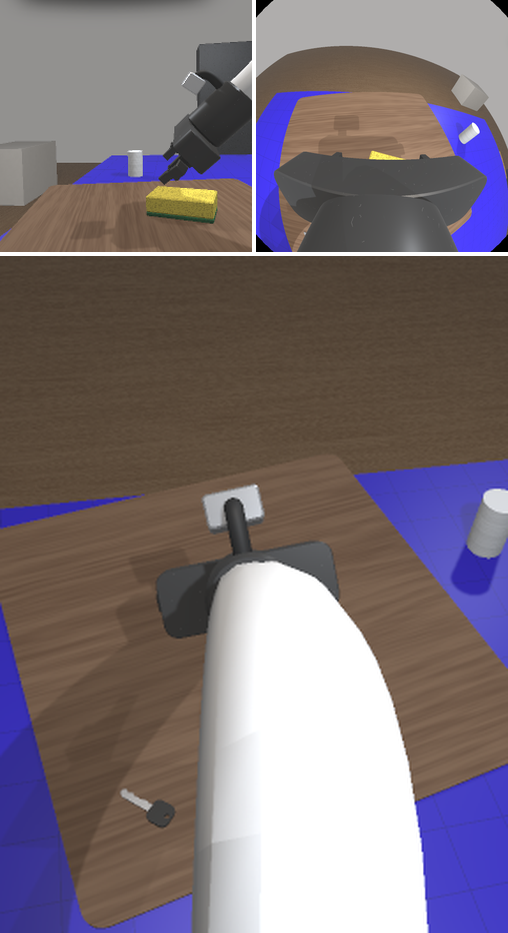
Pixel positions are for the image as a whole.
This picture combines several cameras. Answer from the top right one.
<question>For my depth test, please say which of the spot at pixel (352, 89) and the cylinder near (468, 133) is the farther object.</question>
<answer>The spot at pixel (352, 89).</answer>
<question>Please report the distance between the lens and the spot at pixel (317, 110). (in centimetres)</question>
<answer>Around 23.0 centimetres.</answer>
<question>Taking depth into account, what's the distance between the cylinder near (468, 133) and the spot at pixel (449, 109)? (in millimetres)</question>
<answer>Around 152 millimetres.</answer>
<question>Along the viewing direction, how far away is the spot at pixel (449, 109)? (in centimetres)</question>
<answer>Around 35.3 centimetres.</answer>
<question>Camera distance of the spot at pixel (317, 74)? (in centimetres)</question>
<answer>Around 155.1 centimetres.</answer>
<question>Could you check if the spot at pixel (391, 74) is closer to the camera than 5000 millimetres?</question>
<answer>Yep.</answer>
